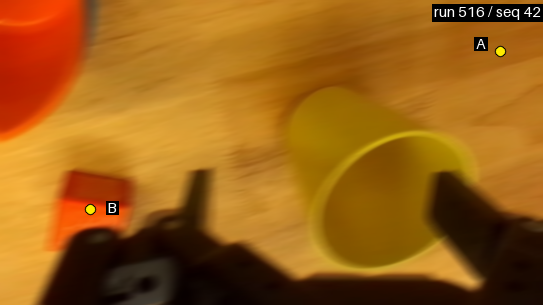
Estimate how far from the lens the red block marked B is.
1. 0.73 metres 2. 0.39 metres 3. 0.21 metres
3.
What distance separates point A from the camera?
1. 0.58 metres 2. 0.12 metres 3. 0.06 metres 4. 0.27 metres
4.
